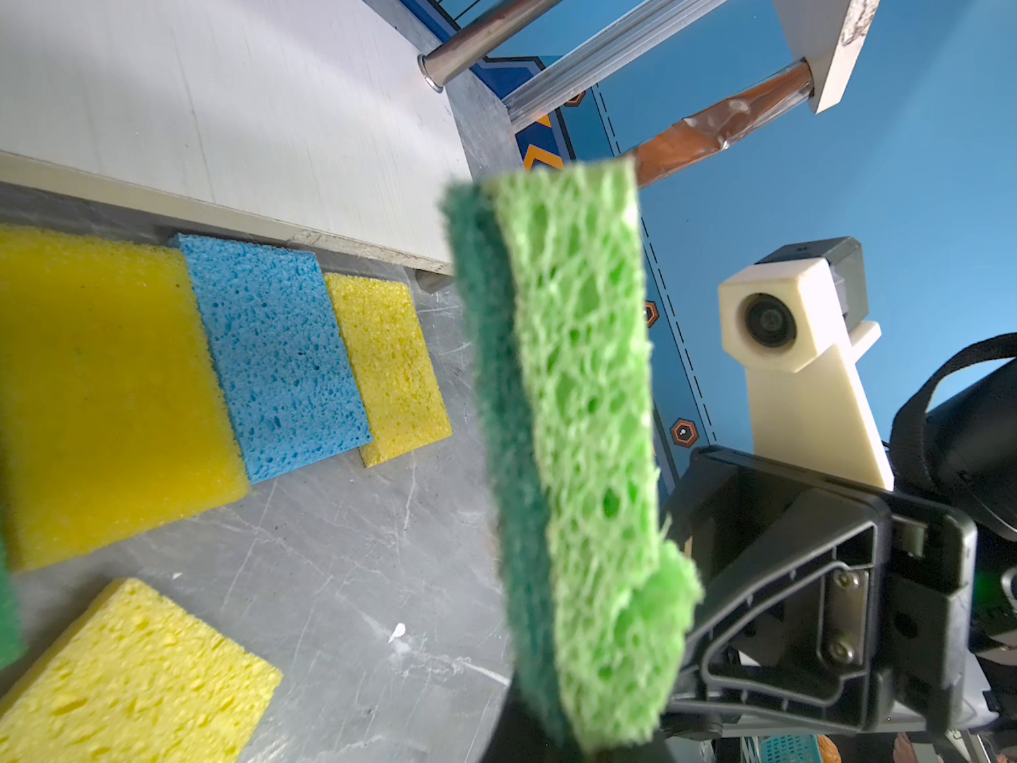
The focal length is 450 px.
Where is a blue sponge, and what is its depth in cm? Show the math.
Position in the image: (298, 413)
Edge pixels: (243, 243), (312, 462)
Apparent size = √((312 - 243)² + (462 - 243)²) = 230 px
True size ≈ 12.0 cm
Distance = focal length × true size / apparent size = 450 × 12.0 / 230 = 23.5 cm
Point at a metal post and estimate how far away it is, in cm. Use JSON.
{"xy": [470, 44], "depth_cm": 37.2}
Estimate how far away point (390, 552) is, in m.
0.290
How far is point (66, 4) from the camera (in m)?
0.160
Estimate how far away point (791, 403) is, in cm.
16.4
